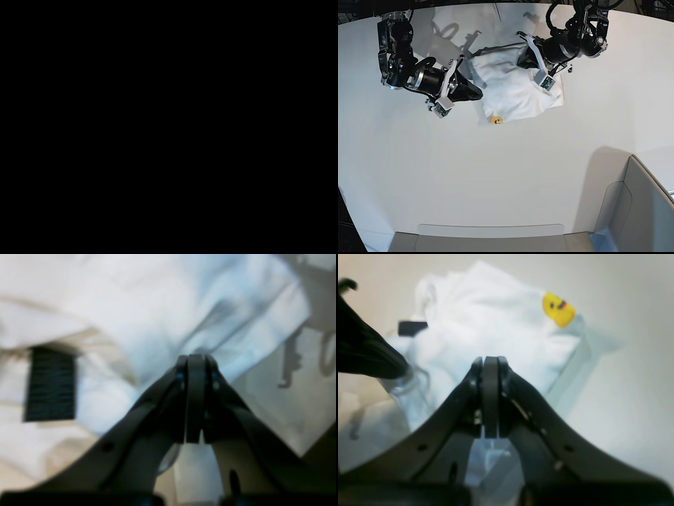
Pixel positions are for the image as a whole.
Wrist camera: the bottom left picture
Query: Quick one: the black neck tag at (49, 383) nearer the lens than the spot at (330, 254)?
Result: Yes
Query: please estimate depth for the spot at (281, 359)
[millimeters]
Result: About 167 millimeters.
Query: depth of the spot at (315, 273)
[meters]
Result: The depth is 0.169 meters.
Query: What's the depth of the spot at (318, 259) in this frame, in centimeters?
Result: Roughly 16.9 centimeters.
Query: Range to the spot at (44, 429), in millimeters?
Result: It's roughly 140 millimeters from the lens.
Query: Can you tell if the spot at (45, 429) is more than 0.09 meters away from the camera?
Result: Yes
